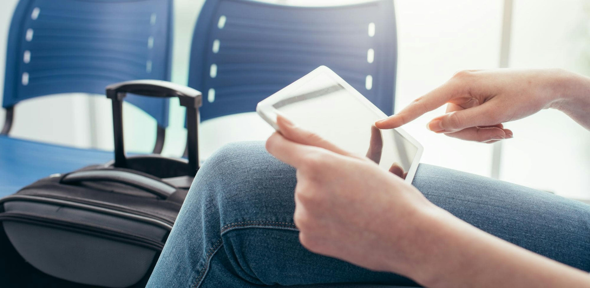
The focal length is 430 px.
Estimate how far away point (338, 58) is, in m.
0.96
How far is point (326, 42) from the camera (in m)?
0.97
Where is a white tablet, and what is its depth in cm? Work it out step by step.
Location: (342, 119)
Opposite edges: (281, 89), (419, 159)
Apparent size = sqrt((419 - 281)^2 + (159 - 89)^2) = 155 px
True size ≈ 17.1 cm
Distance = focal length * true size / apparent size = 430 * 17.1 / 155 = 47.4 cm
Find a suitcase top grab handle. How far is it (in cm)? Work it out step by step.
Location: (123, 179)
Opposite edges: (63, 176), (176, 189)
Apparent size = sqrt((176 - 63)^2 + (189 - 176)^2) = 114 px
True size ≈ 17.7 cm
Distance = focal length * true size / apparent size = 430 * 17.7 / 114 = 66.8 cm
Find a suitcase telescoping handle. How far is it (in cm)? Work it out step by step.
Location: (156, 91)
Opposite edges: (107, 96), (197, 124)
Apparent size = sqrt((197 - 107)^2 + (124 - 96)^2) = 94 px
True size ≈ 16.9 cm
Distance = focal length * true size / apparent size = 430 * 16.9 / 94 = 77.3 cm
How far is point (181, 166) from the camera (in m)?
0.81
